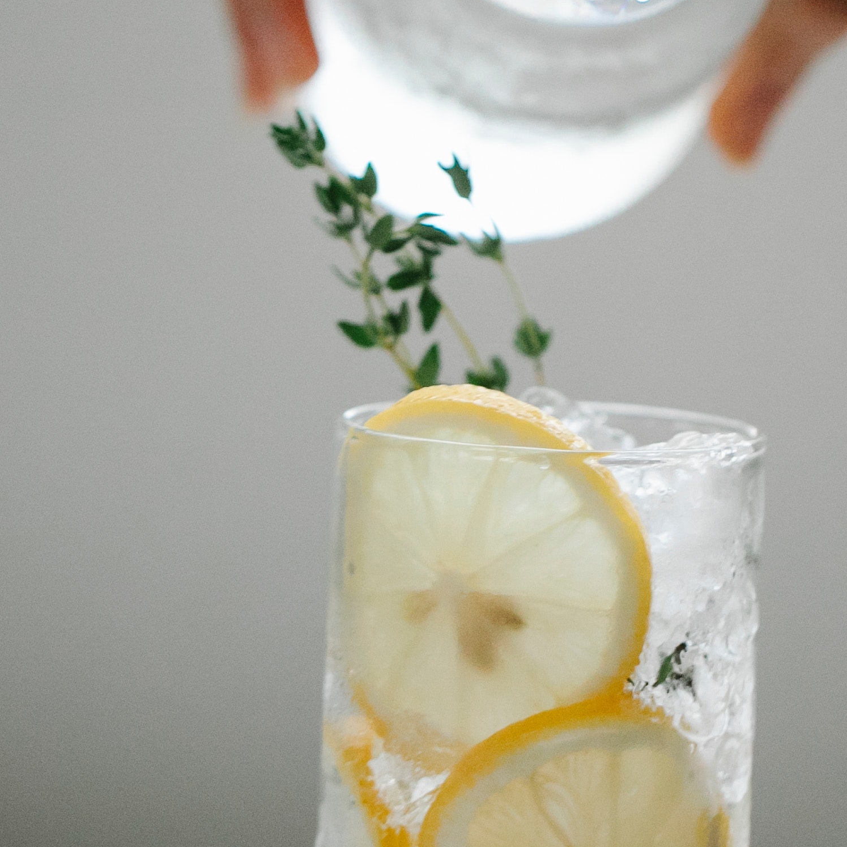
Width of the thyme sprig at (x=406, y=266) please. [inches] Return JSON.
Answer:
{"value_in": 1.1}
Looking at this photo, what's the depth of the thyme sprig at (x=406, y=266)? [inches] Return JSON.
Answer:
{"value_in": 22.7}
